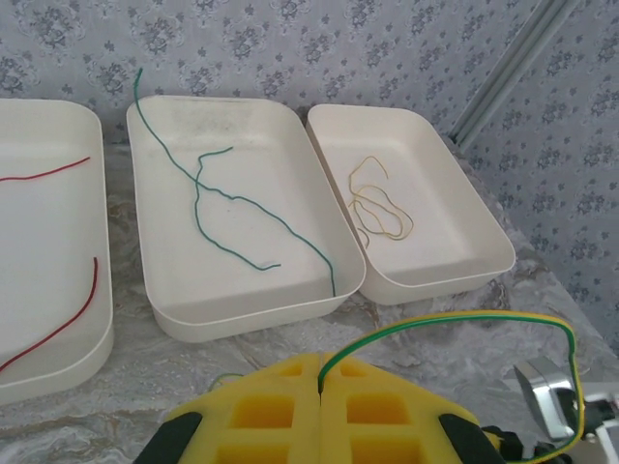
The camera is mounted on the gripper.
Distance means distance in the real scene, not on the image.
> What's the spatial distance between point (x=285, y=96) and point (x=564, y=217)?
~0.572 m
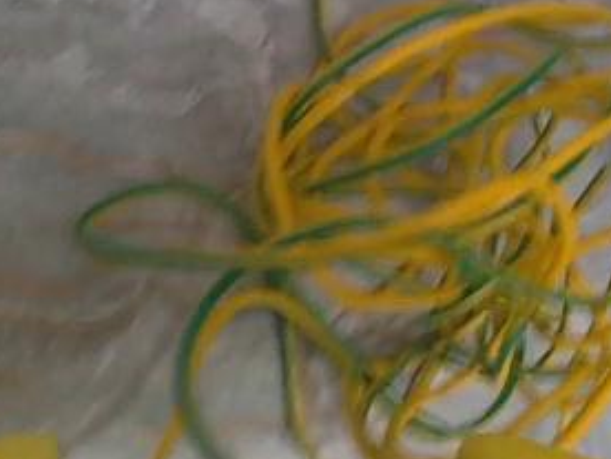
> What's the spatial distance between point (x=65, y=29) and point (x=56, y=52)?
~0.003 m
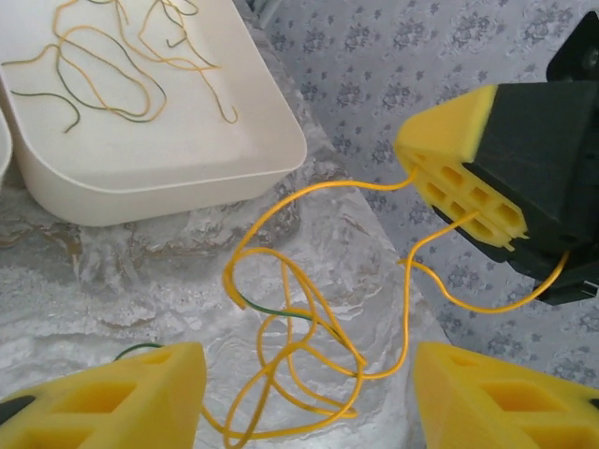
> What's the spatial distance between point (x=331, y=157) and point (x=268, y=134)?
~0.150 m
